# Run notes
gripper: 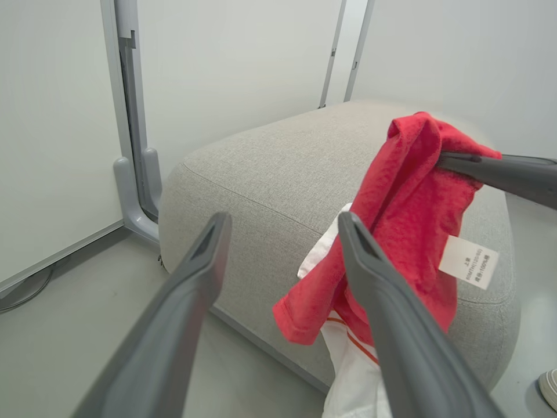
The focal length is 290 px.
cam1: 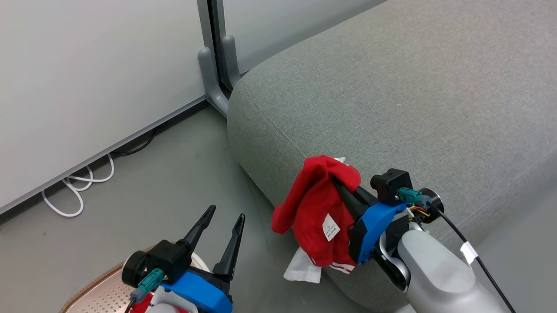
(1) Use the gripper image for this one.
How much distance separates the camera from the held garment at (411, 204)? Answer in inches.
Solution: 7.6 in.
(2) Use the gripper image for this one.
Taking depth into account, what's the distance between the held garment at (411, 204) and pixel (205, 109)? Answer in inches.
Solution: 29.6 in.
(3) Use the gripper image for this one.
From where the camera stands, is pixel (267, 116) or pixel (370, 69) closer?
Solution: Pixel (267, 116).
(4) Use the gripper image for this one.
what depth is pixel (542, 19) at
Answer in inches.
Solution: 34.7 in.
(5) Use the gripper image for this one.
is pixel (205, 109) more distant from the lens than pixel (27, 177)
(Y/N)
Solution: Y.
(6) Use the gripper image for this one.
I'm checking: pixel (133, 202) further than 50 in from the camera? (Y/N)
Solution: N.
